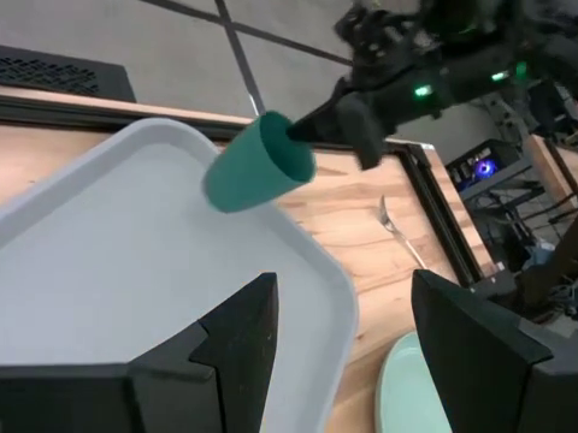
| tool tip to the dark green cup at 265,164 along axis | 27 cm. |
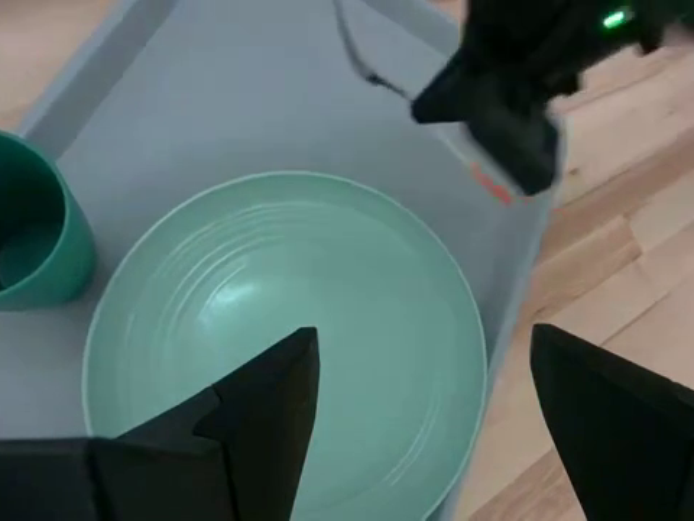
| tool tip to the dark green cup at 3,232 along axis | 17 cm. |
